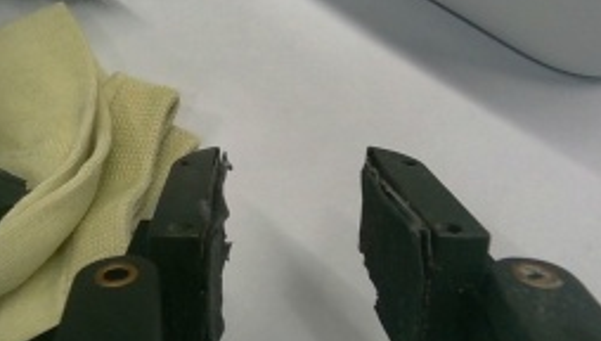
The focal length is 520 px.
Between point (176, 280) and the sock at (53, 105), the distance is 8.9 centimeters.
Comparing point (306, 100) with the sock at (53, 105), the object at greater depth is point (306, 100).
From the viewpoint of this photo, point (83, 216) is 10.9 centimeters away.
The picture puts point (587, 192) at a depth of 15.2 centimeters.
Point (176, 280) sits 6.6 centimeters from the camera.
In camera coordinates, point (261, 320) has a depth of 12.8 centimeters.
